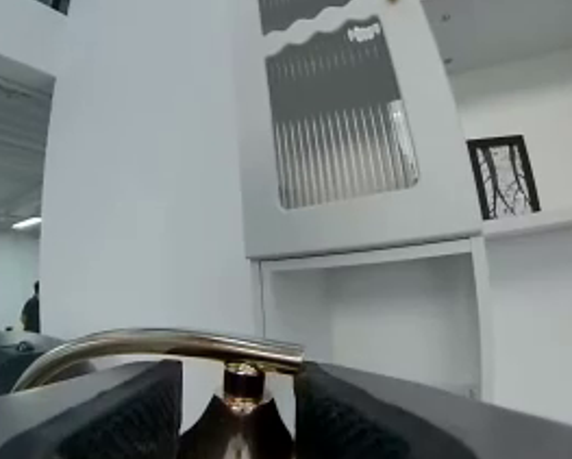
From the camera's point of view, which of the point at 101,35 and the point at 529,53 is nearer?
the point at 529,53

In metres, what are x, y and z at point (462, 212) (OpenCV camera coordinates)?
(0.192, -0.017, 0.341)

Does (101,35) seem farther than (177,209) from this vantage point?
Yes

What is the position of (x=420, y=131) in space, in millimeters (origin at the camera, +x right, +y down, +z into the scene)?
(159, -112, 365)

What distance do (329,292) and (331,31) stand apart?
1.531ft

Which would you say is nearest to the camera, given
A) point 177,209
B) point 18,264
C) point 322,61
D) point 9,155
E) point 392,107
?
point 392,107

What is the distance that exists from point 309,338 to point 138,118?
0.919 m

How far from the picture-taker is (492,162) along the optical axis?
0.523m

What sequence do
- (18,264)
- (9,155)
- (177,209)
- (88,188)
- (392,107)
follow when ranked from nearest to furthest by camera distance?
(392,107) < (177,209) < (88,188) < (9,155) < (18,264)

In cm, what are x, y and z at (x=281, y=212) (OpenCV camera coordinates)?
(-0.6, -2.3, 44.0)

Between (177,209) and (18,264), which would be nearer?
(177,209)

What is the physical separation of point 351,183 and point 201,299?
0.569 metres

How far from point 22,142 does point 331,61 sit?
307.9cm

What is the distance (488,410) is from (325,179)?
0.368 meters

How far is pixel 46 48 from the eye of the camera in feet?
4.431

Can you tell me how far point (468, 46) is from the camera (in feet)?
1.579

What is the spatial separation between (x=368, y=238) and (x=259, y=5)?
0.424 meters

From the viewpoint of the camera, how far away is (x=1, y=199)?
11.276 ft

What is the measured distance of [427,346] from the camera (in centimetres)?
57.4

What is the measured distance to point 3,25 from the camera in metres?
1.118

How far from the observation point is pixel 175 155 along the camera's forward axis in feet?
3.007

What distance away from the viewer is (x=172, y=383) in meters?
0.093

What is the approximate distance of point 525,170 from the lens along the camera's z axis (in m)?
0.509
